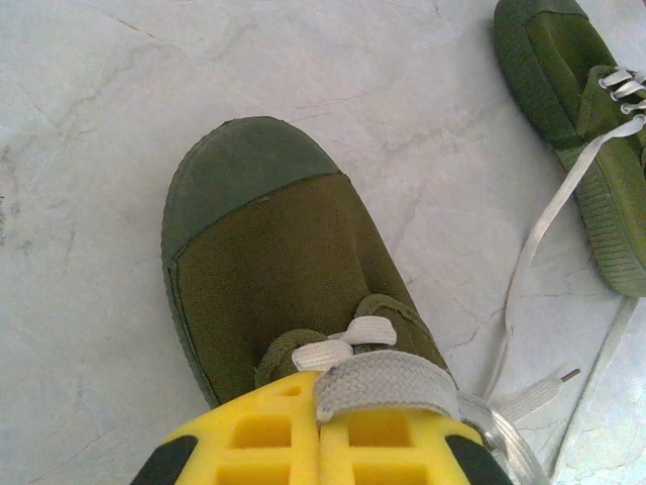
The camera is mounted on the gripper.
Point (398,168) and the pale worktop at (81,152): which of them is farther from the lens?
point (398,168)
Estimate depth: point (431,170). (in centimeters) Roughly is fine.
around 26 centimeters
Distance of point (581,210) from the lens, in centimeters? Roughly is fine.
around 30 centimeters
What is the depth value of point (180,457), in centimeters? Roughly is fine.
around 6 centimeters
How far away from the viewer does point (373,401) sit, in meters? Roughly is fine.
around 0.06 meters
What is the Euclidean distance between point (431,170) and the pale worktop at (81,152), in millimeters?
around 198 millimeters
